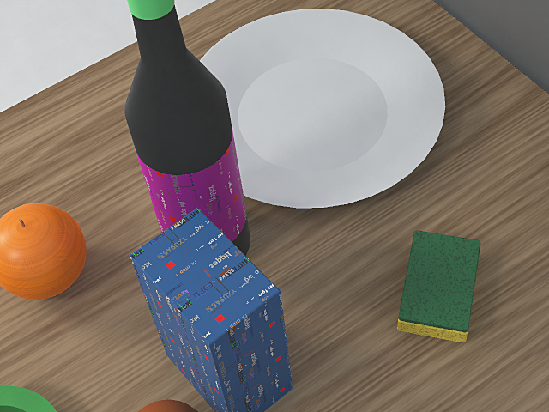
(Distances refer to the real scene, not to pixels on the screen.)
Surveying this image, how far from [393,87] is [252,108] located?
0.141 metres

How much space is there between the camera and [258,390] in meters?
0.685

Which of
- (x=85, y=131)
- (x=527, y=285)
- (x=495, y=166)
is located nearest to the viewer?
(x=527, y=285)

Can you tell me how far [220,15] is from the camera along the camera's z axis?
0.985m

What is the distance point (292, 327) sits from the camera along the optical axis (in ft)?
2.498

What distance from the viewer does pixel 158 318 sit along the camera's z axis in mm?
681

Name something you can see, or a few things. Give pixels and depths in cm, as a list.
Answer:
- sponge (439, 286): 74.6 cm

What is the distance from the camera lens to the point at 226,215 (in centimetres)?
73.5

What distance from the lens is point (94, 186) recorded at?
2.829 ft

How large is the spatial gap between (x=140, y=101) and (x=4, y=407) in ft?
0.897

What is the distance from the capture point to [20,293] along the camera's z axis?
75.5 centimetres

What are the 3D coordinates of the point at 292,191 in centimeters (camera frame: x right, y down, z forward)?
(1.7, -1.3, 82.4)

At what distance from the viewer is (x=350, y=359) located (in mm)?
741

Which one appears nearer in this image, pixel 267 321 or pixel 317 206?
pixel 267 321

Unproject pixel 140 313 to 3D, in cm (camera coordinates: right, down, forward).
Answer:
(-11.6, 9.3, 77.9)

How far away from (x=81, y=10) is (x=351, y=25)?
3.885 feet

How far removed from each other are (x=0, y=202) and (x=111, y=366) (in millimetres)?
215

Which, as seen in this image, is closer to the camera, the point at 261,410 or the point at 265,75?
the point at 261,410
